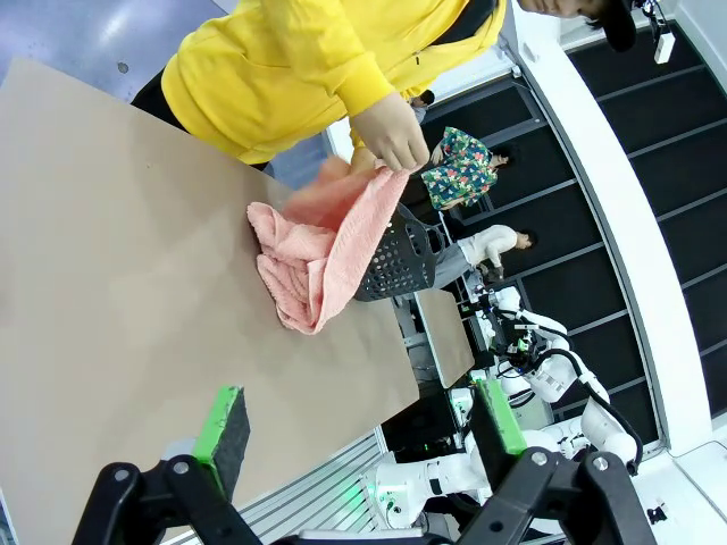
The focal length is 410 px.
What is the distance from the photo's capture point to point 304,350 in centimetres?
75.5

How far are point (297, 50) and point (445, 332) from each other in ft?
6.692

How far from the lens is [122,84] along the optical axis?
1.621m

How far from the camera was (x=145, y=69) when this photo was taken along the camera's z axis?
1813mm

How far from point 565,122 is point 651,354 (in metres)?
2.555

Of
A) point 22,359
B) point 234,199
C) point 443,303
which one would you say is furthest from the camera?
point 443,303

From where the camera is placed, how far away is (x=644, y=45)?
3291 millimetres

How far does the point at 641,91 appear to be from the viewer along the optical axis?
11.057ft

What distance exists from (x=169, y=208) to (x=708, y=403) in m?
4.888

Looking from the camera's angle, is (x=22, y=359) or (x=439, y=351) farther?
(x=439, y=351)

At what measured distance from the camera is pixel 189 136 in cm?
63.6

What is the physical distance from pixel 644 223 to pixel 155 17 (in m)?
4.505

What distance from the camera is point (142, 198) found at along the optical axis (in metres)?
0.499

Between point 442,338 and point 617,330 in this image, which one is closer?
point 442,338

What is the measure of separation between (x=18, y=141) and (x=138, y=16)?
226.1cm

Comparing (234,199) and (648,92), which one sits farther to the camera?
(648,92)

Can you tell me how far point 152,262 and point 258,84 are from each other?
15.51 inches

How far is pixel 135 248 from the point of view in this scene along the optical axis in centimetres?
46.5

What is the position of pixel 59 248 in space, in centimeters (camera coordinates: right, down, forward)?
(-32.6, -3.3, 35.8)

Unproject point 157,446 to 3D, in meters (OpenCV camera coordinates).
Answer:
(-0.229, 0.187, 0.394)

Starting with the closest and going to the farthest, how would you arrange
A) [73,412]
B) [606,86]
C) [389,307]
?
1. [73,412]
2. [389,307]
3. [606,86]

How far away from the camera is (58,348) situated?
325 mm

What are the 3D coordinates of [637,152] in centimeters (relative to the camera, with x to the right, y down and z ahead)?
(282.0, -129.4, 343.7)
